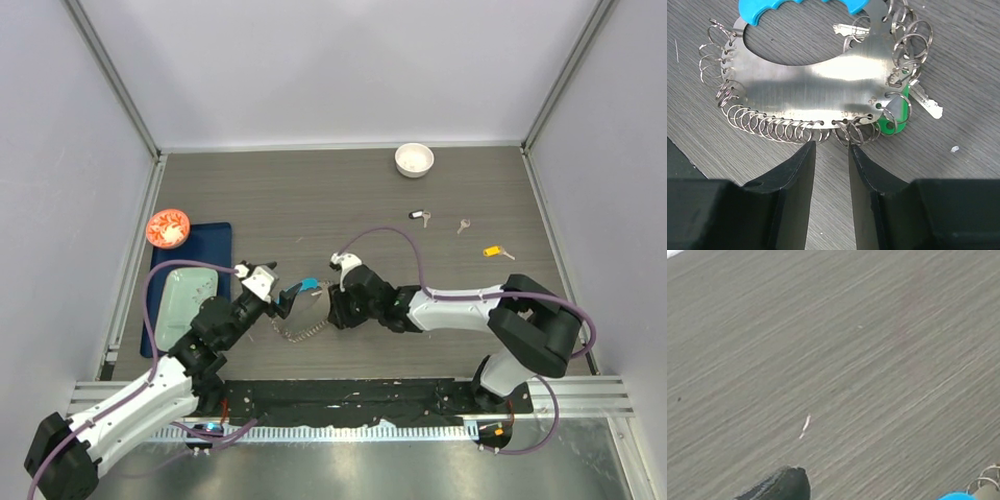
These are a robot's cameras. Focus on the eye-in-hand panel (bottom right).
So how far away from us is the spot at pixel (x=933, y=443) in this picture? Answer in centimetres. I'd estimate 33.5 cm.
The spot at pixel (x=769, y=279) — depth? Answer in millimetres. Looks like 524 mm.
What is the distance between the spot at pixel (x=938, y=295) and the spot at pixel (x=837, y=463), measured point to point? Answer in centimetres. Somewhere around 18.9 cm.
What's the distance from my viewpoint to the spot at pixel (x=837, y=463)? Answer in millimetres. Around 347 mm.
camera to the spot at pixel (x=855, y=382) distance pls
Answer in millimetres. 395 mm.
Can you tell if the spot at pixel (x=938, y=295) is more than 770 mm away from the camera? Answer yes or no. no
